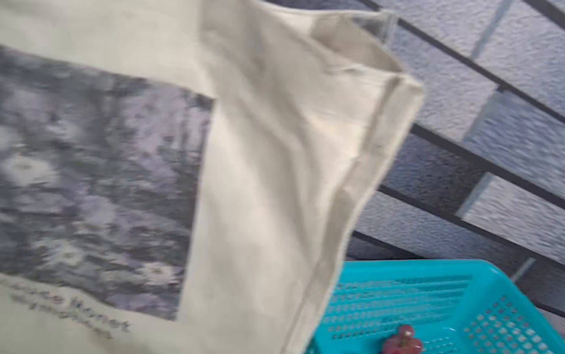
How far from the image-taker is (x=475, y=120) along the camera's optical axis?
1.609 ft

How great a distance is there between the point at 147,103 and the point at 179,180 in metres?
0.043

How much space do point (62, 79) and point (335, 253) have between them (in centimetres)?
15.5

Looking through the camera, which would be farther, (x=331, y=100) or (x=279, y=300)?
(x=279, y=300)

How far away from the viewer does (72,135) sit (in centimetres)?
21.7

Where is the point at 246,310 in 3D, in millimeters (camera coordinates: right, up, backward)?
(-24, -88, -258)

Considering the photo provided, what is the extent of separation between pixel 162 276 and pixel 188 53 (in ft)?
0.469

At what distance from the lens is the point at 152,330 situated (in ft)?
0.936

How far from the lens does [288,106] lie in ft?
0.590

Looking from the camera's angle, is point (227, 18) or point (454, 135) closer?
point (227, 18)

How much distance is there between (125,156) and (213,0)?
94 mm

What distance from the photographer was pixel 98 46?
0.635 feet

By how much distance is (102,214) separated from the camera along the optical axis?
24.4 cm

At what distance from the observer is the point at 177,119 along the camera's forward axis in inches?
8.42

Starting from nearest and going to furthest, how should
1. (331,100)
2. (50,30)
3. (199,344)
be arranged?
(331,100), (50,30), (199,344)

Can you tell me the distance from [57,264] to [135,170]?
9.9 cm

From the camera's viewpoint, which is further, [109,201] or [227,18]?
[109,201]

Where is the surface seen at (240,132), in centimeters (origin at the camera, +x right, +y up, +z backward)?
(-2.1, 2.0, -20.9)

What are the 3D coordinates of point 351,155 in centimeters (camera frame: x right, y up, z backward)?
(3.3, 0.8, -17.6)

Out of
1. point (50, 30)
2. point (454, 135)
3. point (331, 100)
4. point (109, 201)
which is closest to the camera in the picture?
point (331, 100)

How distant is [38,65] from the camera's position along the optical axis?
0.196 m

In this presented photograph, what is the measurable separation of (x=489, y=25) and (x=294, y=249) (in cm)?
37.8

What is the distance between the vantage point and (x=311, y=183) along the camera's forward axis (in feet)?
0.628
